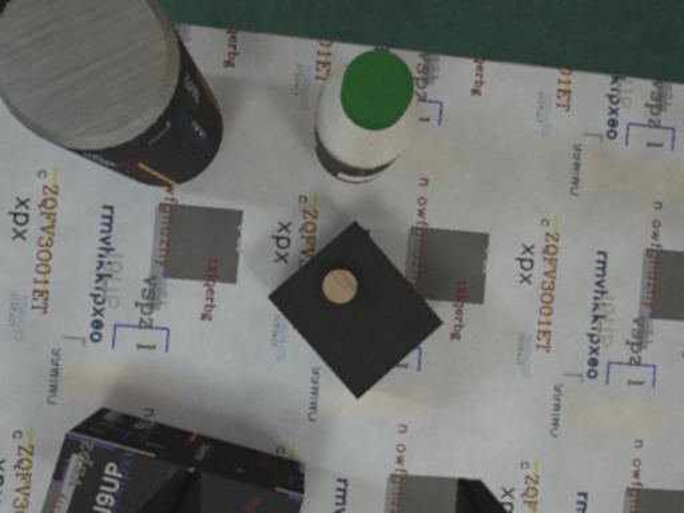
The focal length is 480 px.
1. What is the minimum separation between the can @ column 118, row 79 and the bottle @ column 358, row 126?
57 mm.
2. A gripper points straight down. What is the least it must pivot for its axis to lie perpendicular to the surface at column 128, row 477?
0 degrees.
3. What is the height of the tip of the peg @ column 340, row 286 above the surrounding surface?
8 mm.
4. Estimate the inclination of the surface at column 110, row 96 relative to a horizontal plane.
0 degrees.
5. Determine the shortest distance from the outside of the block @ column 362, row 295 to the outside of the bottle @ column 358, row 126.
24 mm.
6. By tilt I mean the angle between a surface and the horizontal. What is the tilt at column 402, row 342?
0 degrees.
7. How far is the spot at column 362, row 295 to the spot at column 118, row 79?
162 mm.
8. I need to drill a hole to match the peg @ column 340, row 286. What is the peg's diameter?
19 mm.
